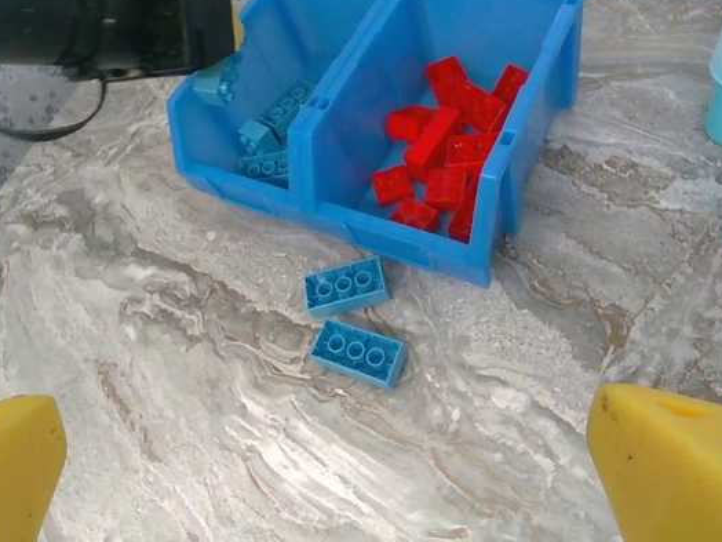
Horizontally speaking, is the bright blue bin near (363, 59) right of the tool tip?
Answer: Yes
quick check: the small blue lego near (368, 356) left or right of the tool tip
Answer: That's right.
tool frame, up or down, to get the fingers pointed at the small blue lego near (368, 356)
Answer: Go down.
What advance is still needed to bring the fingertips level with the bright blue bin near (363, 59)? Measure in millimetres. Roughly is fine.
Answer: Roughly 375 millimeters.
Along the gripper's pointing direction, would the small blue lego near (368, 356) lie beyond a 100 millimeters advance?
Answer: Yes
